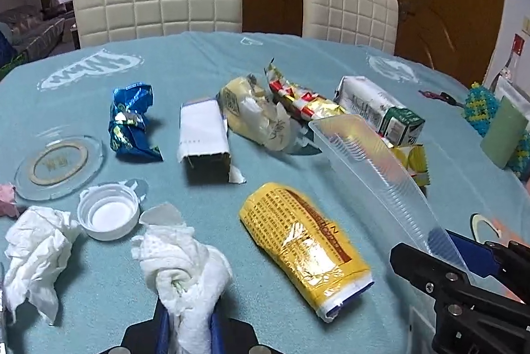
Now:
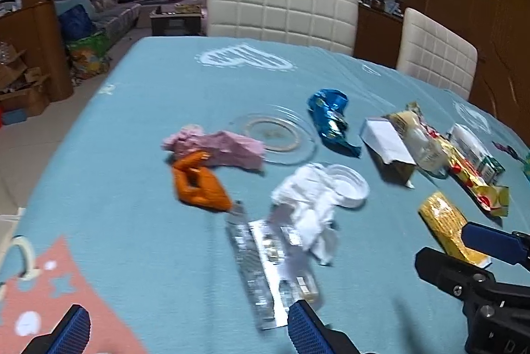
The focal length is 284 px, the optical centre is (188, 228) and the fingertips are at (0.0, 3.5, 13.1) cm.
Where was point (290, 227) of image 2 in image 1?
[1, 290]
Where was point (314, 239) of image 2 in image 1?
[24, 300]
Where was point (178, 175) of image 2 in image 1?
out of view
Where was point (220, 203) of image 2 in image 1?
out of view
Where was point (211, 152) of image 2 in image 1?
out of view
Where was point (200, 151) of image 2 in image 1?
out of view
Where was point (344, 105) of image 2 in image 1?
[145, 99]
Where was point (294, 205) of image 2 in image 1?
[10, 261]
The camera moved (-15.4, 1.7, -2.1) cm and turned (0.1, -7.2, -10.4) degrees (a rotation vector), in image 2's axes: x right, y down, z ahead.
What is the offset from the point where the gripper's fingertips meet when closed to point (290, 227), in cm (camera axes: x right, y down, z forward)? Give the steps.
Same point in image 1: (1, 290)
Lens distortion: too large to triangulate
Depth by eye ≈ 16.6 cm
Right of the camera ≈ 6.2 cm
Down from the camera ≈ -0.1 cm
Offset = (right, down, depth) - fingertips = (6.2, -0.1, 16.6) - (0.0, 3.5, 13.1) = (6.2, -3.6, 3.5) cm
Would closing now pinch that exact spot? no
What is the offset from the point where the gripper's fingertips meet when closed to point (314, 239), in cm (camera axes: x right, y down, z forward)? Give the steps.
Same point in image 1: (24, 300)
Lens distortion: too large to triangulate
Depth by eye ≈ 16.7 cm
Right of the camera ≈ 8.0 cm
Down from the camera ≈ 0.7 cm
Offset = (right, down, depth) - fingertips = (8.0, 0.7, 16.7) - (0.0, 3.5, 13.1) = (8.0, -2.8, 3.6) cm
Would closing now pinch that exact spot? no
